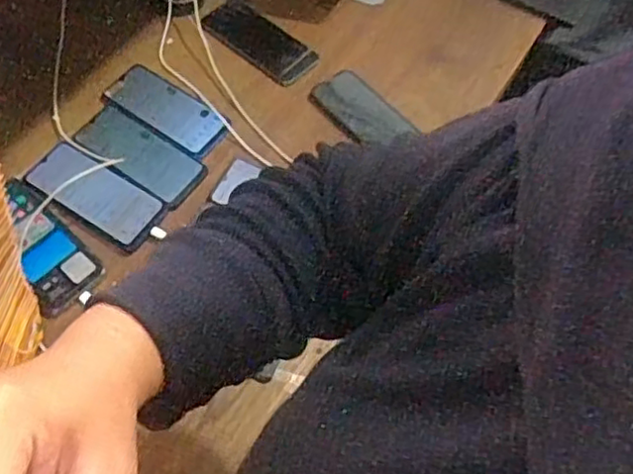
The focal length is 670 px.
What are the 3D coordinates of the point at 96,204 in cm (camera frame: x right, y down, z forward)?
(-25.2, -3.8, 73.4)

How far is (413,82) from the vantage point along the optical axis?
35.92 inches

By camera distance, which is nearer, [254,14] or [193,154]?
[193,154]

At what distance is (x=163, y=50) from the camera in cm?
86.6

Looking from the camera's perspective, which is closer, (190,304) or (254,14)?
(190,304)

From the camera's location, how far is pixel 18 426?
0.220 m

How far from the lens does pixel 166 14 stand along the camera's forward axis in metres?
0.880

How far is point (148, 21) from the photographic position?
864mm

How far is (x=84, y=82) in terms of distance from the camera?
0.797 metres

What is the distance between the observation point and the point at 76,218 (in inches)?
28.26

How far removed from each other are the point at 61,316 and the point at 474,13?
2.317 feet

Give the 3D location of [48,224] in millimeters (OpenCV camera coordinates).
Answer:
(-297, -14, 703)

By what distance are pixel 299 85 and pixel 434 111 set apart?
17.8 centimetres

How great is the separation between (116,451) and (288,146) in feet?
2.043

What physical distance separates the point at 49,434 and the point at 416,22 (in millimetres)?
843

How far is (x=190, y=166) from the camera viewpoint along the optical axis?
78.1 cm

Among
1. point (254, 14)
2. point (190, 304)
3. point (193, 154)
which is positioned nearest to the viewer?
point (190, 304)

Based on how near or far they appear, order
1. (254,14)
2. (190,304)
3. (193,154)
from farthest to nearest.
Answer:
(254,14)
(193,154)
(190,304)

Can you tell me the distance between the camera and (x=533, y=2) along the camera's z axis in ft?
3.438

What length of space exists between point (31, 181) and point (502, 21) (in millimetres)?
690

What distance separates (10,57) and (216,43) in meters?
0.274

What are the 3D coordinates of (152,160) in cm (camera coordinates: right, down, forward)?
(-19.8, -9.2, 77.5)
